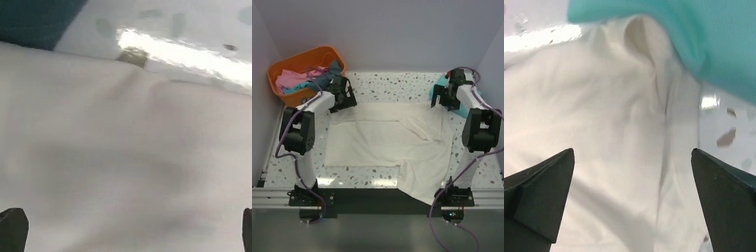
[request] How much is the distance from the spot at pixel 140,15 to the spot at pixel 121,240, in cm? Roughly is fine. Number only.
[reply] 11
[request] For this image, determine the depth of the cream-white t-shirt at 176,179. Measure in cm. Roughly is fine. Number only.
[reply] 19
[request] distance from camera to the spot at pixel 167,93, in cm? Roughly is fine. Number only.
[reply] 18
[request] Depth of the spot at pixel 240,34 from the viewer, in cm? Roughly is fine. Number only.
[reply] 18
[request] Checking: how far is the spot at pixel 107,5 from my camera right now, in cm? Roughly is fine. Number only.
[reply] 17
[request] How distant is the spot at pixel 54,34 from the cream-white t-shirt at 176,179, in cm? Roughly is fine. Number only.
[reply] 9
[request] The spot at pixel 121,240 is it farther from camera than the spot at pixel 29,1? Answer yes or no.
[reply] yes
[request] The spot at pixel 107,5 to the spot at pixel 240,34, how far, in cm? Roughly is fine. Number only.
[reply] 6
